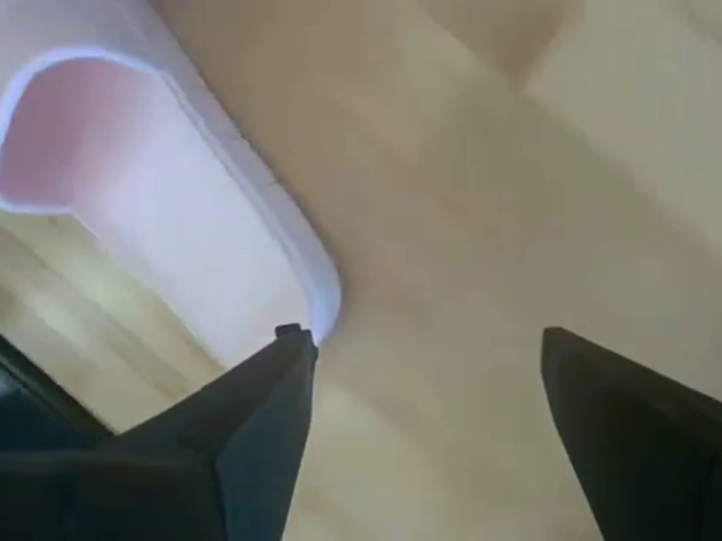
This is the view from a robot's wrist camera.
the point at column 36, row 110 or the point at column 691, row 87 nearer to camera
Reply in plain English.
Weighing the point at column 36, row 110 against the point at column 691, row 87 for camera distance, the nearer is the point at column 691, row 87.
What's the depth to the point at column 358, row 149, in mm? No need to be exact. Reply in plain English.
The estimated depth of the point at column 358, row 149 from the camera is 204 mm.
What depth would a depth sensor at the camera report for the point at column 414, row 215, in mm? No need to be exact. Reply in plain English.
Seen from the camera, the point at column 414, row 215 lies at a depth of 204 mm.
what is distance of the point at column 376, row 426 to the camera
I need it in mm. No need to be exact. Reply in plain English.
The point at column 376, row 426 appears at a camera distance of 256 mm.
